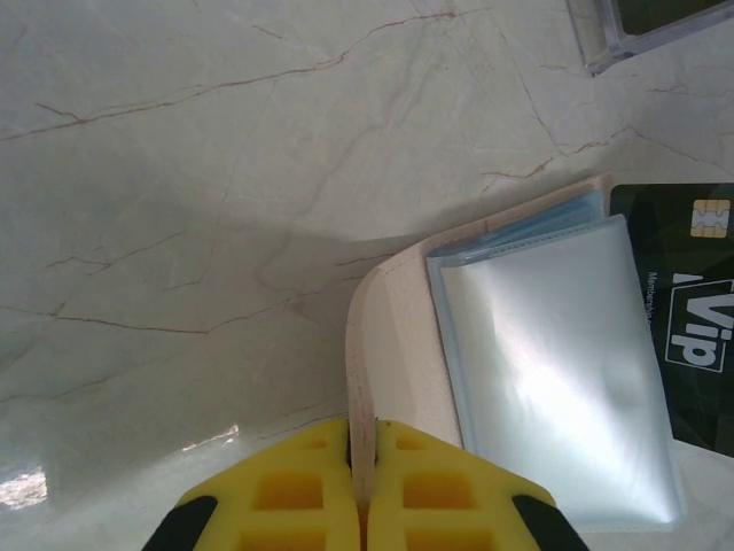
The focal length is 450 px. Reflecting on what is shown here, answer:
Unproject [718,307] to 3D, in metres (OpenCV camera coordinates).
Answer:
(0.106, 0.009, 0.132)

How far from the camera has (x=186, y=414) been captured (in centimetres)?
10.6

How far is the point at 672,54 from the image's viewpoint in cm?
16.5

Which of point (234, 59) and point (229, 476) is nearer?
point (229, 476)

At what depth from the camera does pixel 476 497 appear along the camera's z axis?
0.205 feet

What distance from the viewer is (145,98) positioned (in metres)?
0.094

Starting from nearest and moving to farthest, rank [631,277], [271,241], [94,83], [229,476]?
[229,476], [94,83], [271,241], [631,277]

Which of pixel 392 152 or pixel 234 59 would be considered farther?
pixel 392 152

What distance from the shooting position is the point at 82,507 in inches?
3.91

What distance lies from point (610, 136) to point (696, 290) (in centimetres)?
5.9

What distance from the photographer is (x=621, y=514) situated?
13.7 centimetres

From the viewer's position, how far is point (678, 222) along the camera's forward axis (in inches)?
5.27

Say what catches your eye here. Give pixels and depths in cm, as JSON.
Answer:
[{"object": "black credit card", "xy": [688, 310], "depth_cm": 13.8}]

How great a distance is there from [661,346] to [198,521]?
0.149 meters

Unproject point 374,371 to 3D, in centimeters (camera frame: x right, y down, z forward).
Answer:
(0.4, 2.6, 12.4)

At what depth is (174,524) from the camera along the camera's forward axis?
5.5cm

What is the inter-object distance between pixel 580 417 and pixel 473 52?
0.110m

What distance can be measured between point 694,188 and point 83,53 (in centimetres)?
15.9
